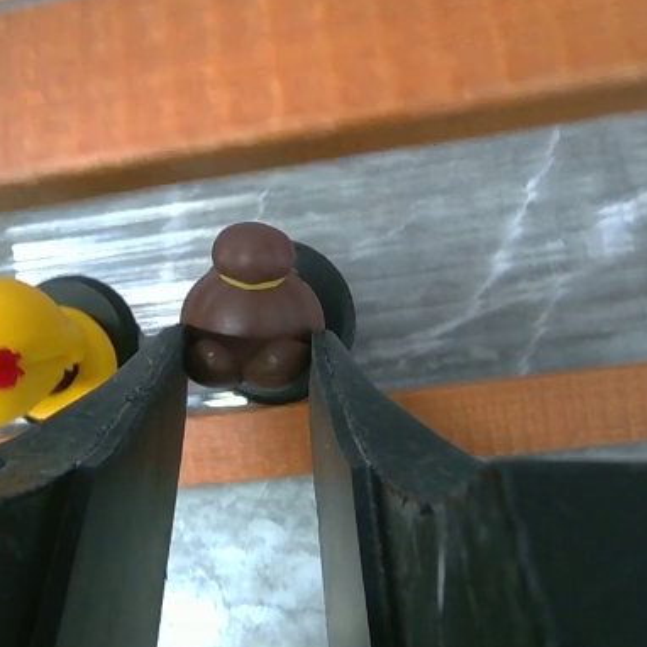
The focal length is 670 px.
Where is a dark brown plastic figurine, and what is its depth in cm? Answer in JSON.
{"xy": [251, 315], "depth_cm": 13.7}
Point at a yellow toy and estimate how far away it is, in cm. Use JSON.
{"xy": [11, 349], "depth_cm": 14.7}
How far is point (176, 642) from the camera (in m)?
0.202
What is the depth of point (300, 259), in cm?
18.5
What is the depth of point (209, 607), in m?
0.203
